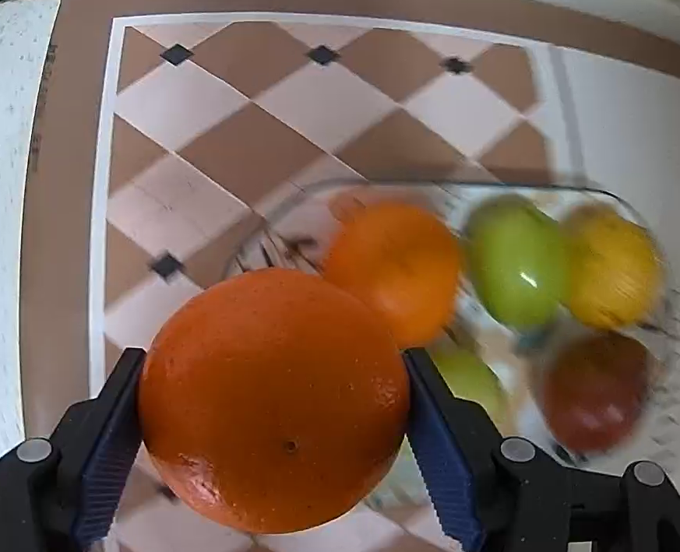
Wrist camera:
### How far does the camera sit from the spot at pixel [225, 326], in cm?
The camera is 9.0 centimetres from the spot at pixel [225, 326].

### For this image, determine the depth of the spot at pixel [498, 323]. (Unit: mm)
Its depth is about 241 millimetres.

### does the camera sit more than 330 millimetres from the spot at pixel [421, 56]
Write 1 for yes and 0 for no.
0

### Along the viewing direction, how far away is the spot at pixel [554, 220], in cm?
I'd say 23.4 centimetres.

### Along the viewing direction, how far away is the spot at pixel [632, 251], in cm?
Its depth is about 20.9 centimetres.

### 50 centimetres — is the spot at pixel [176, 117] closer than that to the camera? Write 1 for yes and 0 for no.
1

